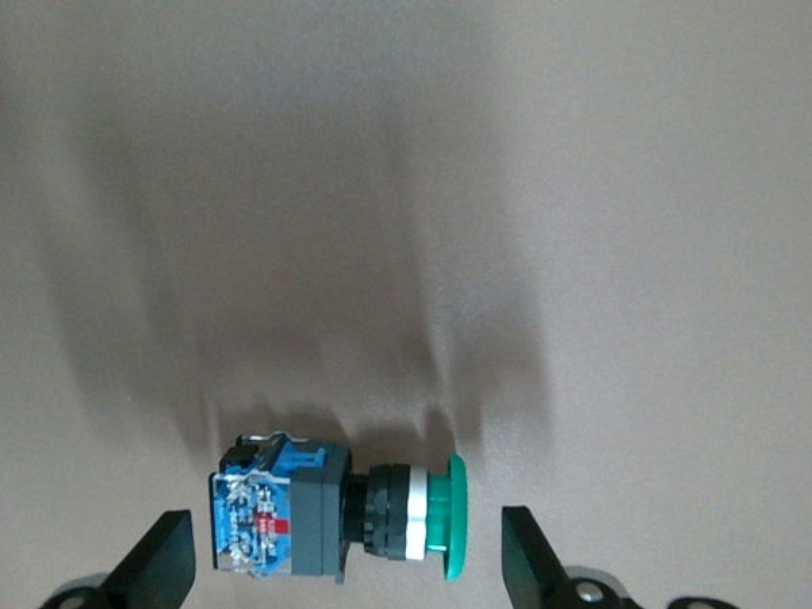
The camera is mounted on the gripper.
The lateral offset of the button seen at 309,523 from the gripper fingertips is 1.1 cm left.
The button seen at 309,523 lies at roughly 15.5 cm from the camera.
